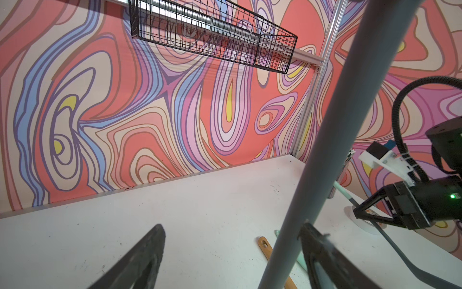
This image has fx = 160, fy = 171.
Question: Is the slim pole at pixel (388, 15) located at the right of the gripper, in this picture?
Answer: Yes

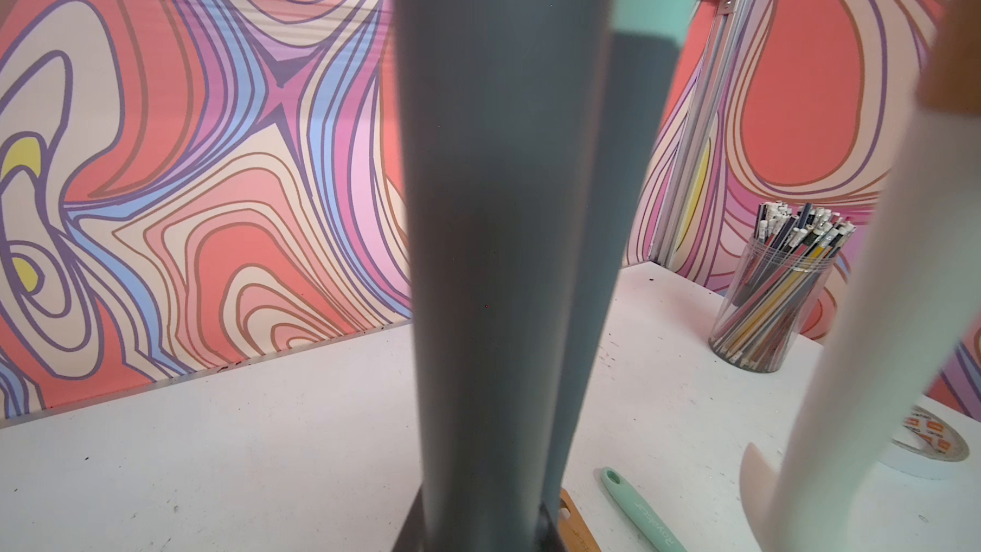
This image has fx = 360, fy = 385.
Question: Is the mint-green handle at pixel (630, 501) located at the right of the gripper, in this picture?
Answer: Yes

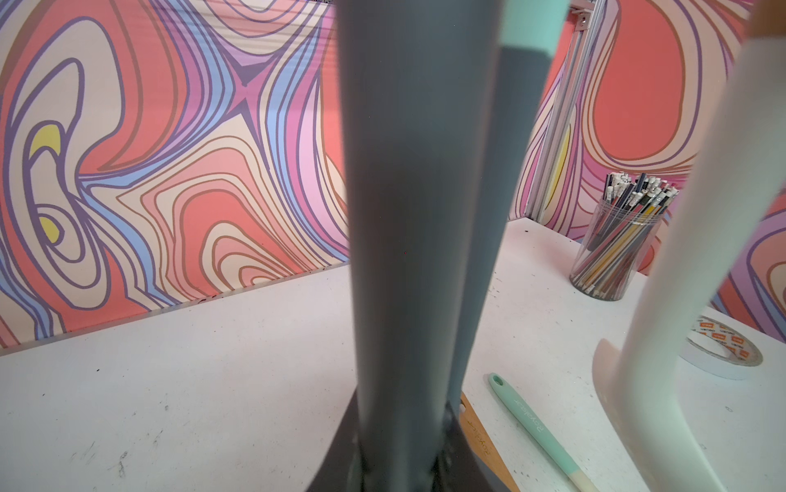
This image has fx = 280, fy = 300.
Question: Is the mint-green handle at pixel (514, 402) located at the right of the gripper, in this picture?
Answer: Yes

